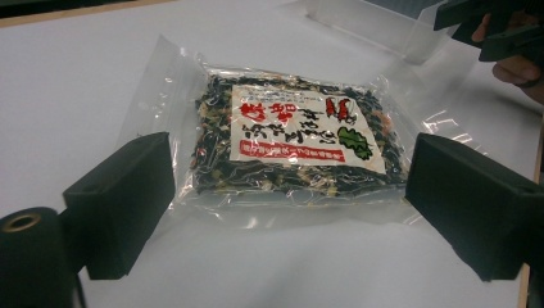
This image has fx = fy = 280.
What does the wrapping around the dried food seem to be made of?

Clear plastic

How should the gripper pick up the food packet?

Grip it gently around the filled middle part so that the thin wrapping doesn't tear and the contents aren't crushed.

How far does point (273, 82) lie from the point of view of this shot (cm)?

Roughly 26.8 cm

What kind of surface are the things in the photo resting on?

They are resting on a smooth white tabletop.

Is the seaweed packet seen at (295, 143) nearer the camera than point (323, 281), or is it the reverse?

Point (323, 281)

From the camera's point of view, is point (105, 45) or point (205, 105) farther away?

Point (105, 45)

